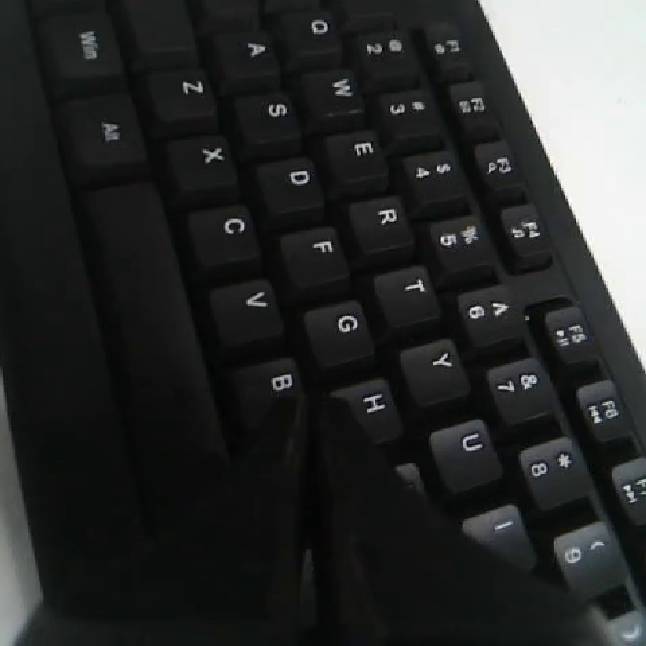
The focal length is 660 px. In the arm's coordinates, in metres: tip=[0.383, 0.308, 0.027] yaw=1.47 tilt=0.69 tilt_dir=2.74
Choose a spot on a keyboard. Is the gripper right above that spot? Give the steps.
Keyboard: at (253, 205)
Spot straight below the gripper: (286, 483)
Error right in the picture ≈ -0.008 m
Error up in the picture ≈ 0.063 m
Picture right, in the arm's axes = (cos(yaw), sin(yaw)) = (cos(1.47), sin(1.47)) = (0.101, 0.995)
Picture up, in the arm's axes = (-sin(yaw), cos(yaw)) = (-0.995, 0.101)
Move = error right × picture right + error up × picture up = -0.008 × (0.101, 0.995) + 0.063 × (-0.995, 0.101) = (-0.063, -0.002) m
Target = tip + move = (0.383, 0.308) + (-0.063, -0.002) = (0.320, 0.306) m
Distance to move = √((-0.063)² + (-0.002)²) = 0.063 m
Lined up (within 0.02 m)? 0.063 ≥ 0.02, so no
